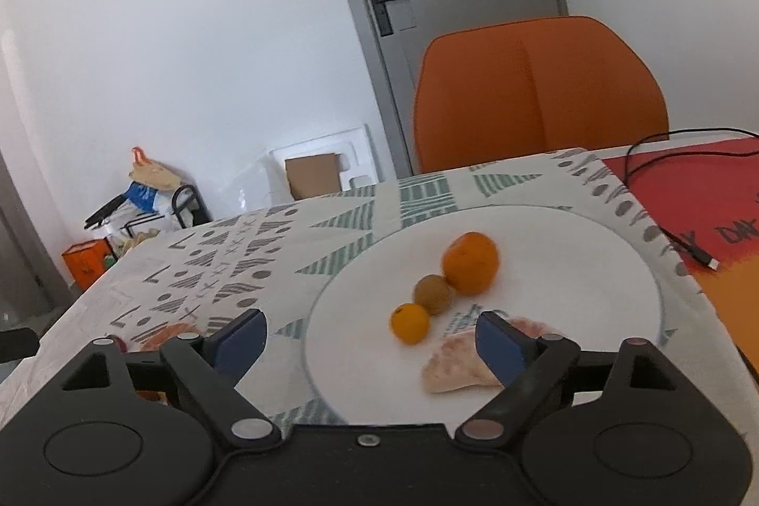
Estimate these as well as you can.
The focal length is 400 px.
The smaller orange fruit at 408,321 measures 2.4 cm across.
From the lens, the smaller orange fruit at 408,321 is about 23.1 cm away.
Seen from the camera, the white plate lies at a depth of 22.9 cm.
